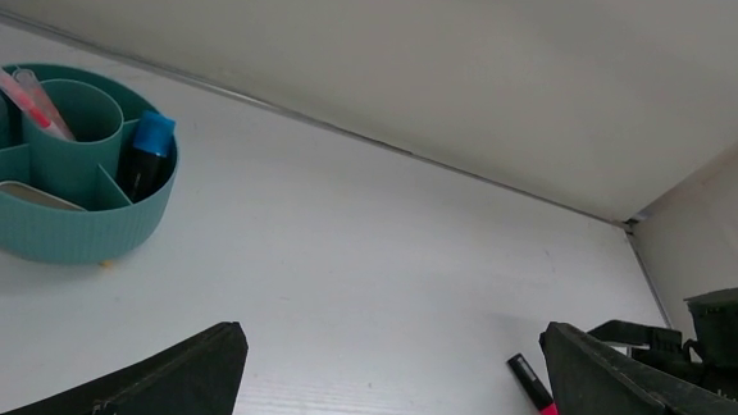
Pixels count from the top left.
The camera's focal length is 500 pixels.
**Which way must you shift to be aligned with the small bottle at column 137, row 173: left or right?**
left

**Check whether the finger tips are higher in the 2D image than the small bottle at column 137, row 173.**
no

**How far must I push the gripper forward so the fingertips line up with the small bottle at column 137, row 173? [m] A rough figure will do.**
0.25

